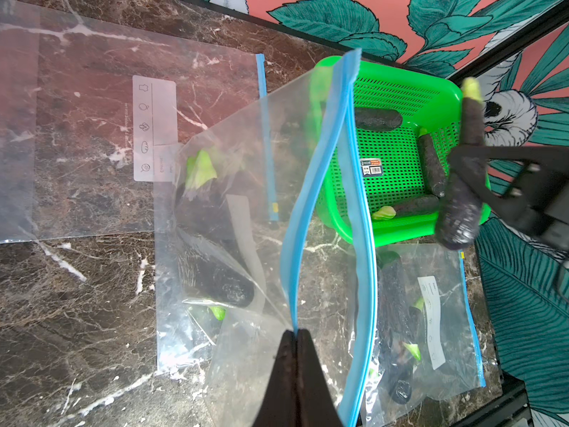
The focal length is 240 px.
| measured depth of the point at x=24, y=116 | 285 mm |
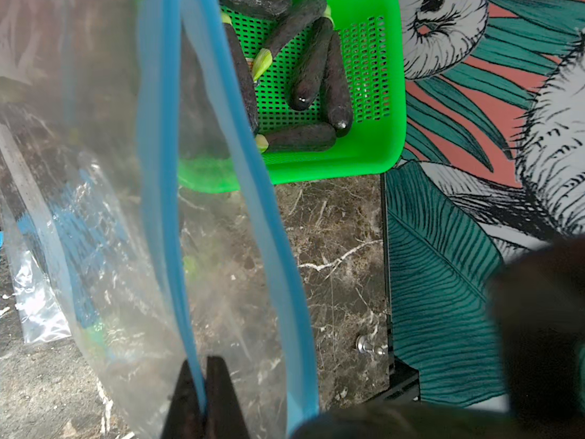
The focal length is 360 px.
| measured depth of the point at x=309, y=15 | 479 mm |
